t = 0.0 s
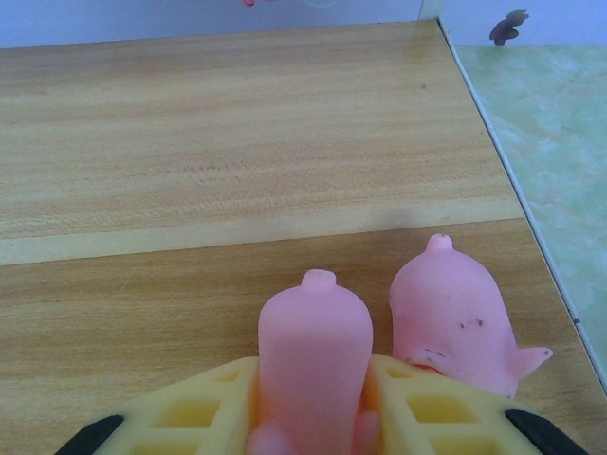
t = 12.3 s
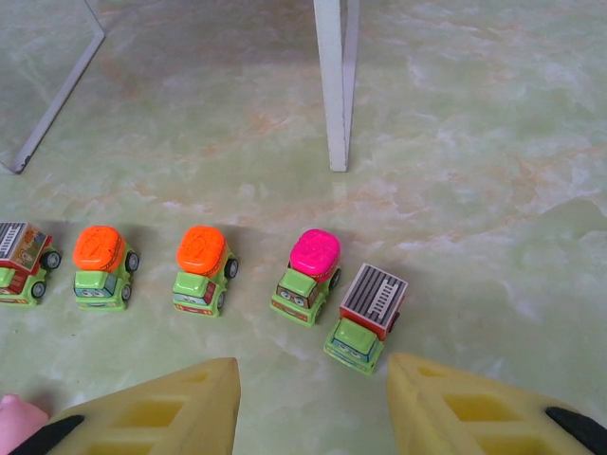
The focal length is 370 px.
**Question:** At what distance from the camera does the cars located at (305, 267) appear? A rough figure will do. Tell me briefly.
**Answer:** Estimated at 208 mm.

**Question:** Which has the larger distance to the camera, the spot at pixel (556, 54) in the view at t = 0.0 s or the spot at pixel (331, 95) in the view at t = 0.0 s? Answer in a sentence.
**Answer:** The spot at pixel (556, 54) in the view at t = 0.0 s is farther.

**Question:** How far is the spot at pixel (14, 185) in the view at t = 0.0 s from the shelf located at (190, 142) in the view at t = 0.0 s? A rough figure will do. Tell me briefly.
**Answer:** 68 mm or so.

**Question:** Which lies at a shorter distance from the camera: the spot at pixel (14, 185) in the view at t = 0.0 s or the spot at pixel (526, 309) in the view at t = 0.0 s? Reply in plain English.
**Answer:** The spot at pixel (526, 309) in the view at t = 0.0 s, by the look of it.

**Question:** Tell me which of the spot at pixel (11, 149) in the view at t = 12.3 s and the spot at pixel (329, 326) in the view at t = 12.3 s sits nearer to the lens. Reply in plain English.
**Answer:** Looks like the spot at pixel (329, 326) in the view at t = 12.3 s.

